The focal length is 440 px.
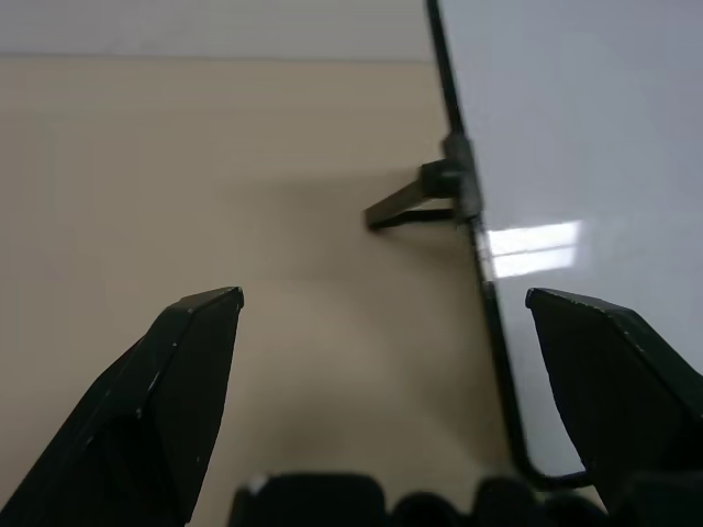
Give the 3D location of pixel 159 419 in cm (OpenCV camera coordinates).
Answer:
(-2.8, 2.2, 6.2)

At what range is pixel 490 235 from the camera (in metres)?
0.156

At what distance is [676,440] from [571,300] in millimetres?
31

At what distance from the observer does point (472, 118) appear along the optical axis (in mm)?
166

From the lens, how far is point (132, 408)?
5.9 centimetres

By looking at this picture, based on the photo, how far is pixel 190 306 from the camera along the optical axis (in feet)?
0.256

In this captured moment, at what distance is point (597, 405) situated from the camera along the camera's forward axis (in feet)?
0.251

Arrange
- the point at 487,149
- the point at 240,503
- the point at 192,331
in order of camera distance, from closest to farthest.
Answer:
1. the point at 240,503
2. the point at 192,331
3. the point at 487,149

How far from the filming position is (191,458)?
0.072 m

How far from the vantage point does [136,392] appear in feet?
0.199

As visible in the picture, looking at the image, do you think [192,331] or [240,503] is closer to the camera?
[240,503]

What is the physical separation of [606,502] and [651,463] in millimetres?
15

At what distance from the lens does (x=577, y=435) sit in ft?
0.271

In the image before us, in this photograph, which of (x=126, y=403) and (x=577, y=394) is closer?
(x=126, y=403)

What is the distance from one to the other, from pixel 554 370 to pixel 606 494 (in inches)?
0.98

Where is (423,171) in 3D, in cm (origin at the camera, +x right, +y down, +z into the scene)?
(2.7, -3.6, 16.4)

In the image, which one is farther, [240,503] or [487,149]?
[487,149]

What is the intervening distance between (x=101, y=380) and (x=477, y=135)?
147mm

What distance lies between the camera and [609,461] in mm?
73

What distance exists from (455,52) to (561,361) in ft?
0.437

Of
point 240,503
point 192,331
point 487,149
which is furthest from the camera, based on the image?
point 487,149

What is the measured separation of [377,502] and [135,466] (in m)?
0.035

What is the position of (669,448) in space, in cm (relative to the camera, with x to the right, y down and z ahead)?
(4.6, 2.7, 6.2)
